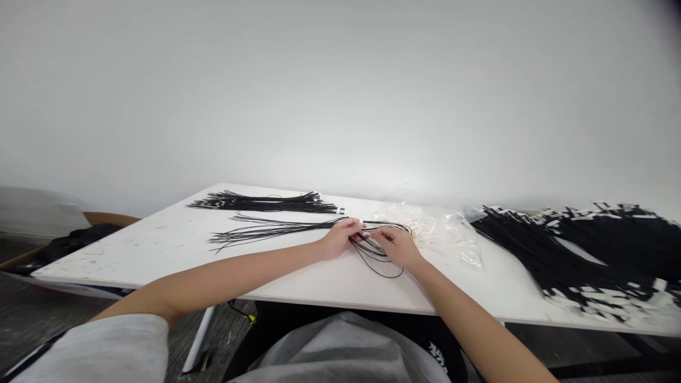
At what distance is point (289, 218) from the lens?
17.61 inches

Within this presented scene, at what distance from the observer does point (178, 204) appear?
1.477 ft

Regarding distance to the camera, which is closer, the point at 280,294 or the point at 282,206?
the point at 280,294

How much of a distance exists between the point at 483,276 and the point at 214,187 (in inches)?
32.01

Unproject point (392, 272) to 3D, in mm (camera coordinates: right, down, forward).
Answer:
(88, 215, 326)

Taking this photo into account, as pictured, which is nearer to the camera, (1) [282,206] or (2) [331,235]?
(2) [331,235]

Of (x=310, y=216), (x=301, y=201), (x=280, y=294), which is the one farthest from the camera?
(x=301, y=201)

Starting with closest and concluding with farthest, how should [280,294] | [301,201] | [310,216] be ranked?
[280,294], [310,216], [301,201]

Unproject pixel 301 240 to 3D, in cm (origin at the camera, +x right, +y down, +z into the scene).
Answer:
(-9.3, 13.7, 33.9)

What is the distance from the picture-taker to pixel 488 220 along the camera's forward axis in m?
0.54

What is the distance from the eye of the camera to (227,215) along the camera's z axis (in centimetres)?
43.6

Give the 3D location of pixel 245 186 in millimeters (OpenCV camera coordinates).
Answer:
(-356, -15, 585)

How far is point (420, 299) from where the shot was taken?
29.3 cm

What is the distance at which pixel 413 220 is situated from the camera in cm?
50.0

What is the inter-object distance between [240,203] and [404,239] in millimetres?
453

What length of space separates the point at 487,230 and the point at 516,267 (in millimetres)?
132

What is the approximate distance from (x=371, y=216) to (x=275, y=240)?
0.26 m

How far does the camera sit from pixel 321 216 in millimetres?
467

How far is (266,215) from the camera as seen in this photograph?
1.481ft

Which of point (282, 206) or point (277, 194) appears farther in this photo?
point (277, 194)

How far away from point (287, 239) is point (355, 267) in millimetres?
158

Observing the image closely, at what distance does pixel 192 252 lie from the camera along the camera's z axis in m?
0.32

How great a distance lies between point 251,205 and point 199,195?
173 mm
